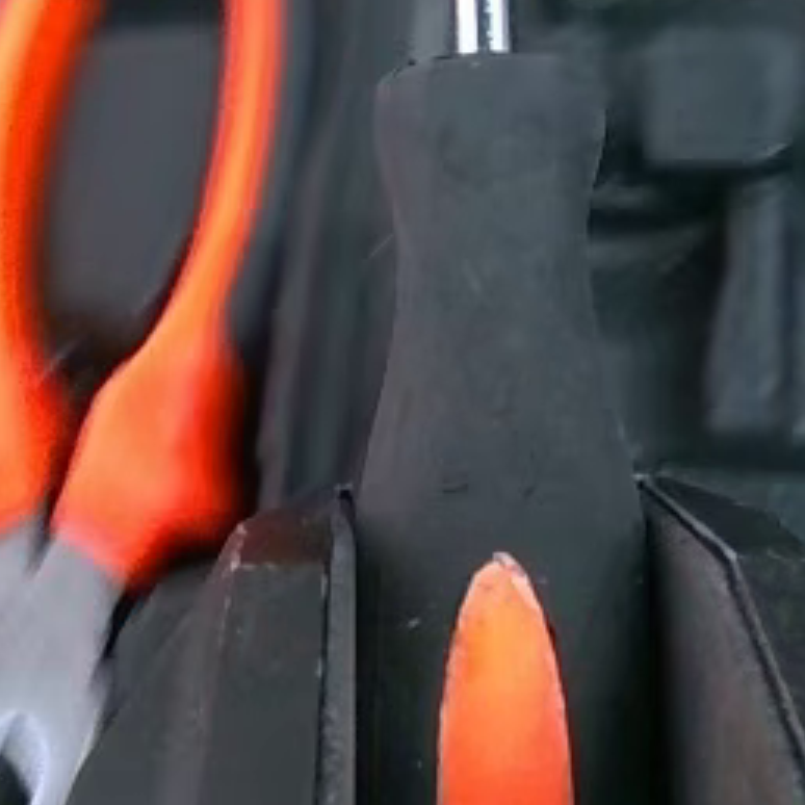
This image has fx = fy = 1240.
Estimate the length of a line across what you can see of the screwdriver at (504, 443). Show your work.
Actual span ≈ 1.8 cm
Edges: (369, 443), (622, 443)
Span in the image = 622 - 369 = 253 px
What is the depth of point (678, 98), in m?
0.148
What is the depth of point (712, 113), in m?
0.147
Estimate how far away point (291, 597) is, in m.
0.079
